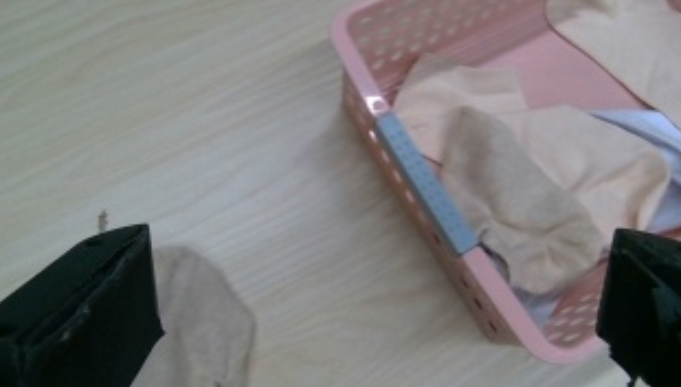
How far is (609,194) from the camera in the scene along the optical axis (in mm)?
303

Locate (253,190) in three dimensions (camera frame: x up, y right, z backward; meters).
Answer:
(0.002, -0.057, -0.316)

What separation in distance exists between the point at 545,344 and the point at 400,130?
12.1 centimetres

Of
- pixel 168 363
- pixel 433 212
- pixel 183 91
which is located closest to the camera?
pixel 433 212

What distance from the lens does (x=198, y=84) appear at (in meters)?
0.340

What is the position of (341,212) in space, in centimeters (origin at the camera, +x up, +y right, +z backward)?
(-1.3, 0.1, -31.3)

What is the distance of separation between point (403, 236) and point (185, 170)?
15.0 cm

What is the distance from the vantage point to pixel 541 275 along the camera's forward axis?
280 millimetres

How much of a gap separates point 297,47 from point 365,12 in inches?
3.75

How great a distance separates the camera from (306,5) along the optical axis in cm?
36.6

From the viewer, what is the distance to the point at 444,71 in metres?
0.336

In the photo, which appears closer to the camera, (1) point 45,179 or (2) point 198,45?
(1) point 45,179

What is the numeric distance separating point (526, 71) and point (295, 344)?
0.252 metres

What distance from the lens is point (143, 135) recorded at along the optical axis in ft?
1.067

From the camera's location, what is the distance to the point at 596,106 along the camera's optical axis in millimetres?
348

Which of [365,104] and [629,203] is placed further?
[629,203]

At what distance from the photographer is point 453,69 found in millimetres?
337

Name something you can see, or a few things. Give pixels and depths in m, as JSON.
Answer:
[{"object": "pink basket", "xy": [422, 183], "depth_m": 0.234}]
